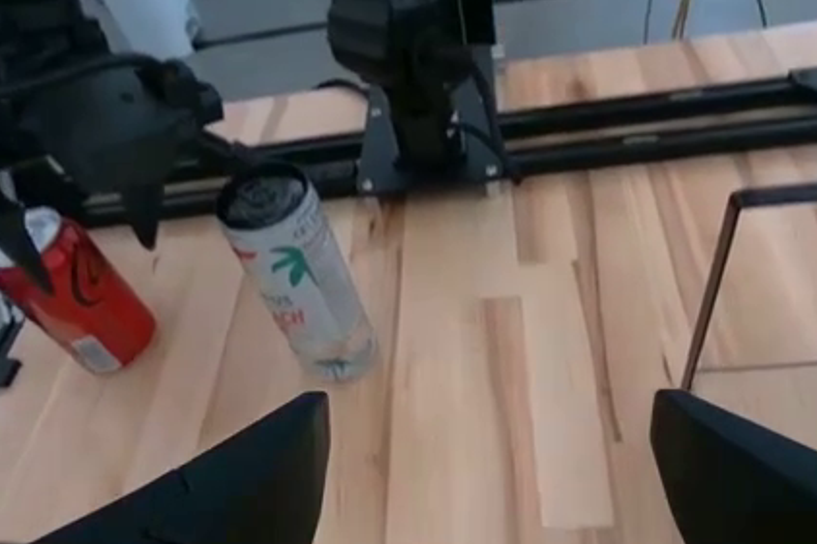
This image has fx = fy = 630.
How much more forward travel do the fingers need to be level with the red can (millimeters)? Answer: 317 mm.
Exercise: find the lateral displacement from the fingertips to the red can. I need it in millimeters. Answer: 259 mm to the left.
